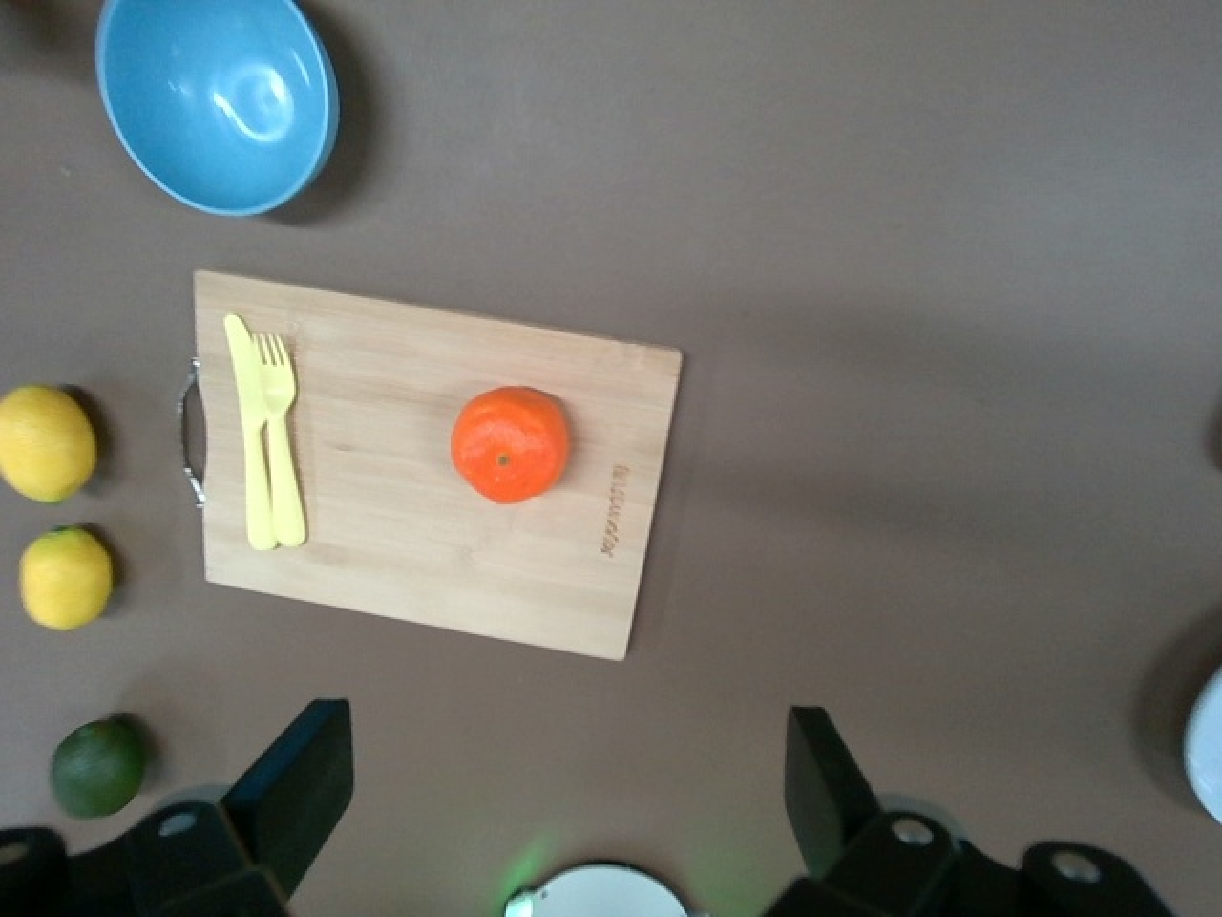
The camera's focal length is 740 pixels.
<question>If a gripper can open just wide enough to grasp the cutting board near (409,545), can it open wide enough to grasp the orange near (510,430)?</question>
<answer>yes</answer>
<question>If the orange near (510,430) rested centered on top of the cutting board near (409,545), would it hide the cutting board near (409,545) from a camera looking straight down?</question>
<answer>no</answer>
